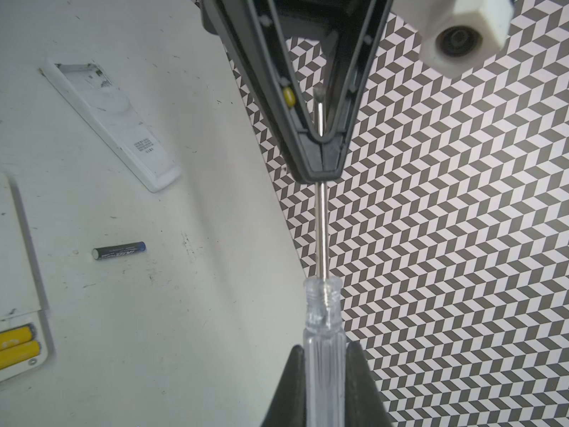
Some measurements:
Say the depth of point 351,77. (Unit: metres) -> 0.094 metres
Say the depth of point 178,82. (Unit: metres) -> 0.460 metres
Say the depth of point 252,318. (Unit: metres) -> 0.382 metres
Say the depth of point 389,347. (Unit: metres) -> 0.492 metres
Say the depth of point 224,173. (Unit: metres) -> 0.470 metres
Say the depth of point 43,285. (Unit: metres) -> 0.213 metres
